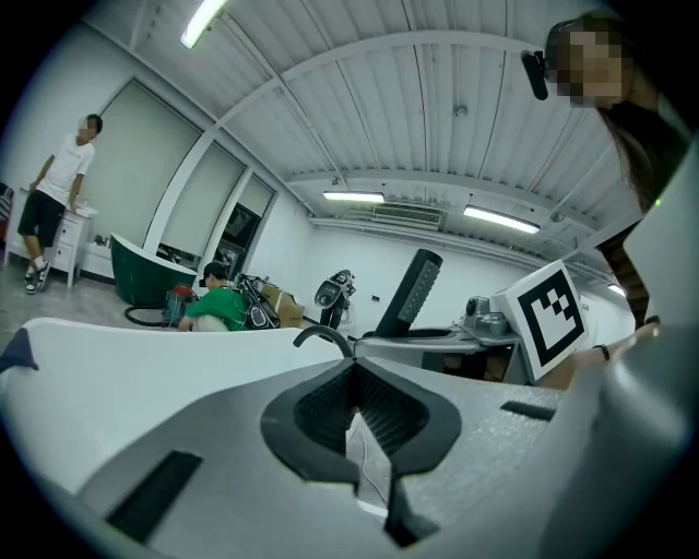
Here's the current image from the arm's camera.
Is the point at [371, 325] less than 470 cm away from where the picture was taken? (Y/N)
Y
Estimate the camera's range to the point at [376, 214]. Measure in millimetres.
Estimated at 3216 mm.
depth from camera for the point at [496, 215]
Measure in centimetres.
Roughly 177.5 cm.
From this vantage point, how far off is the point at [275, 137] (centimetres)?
Its depth is about 206.5 cm.
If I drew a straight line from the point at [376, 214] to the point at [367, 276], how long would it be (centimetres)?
My estimate is 138.5 cm.
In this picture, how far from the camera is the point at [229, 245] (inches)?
Looks like 110.3 in.
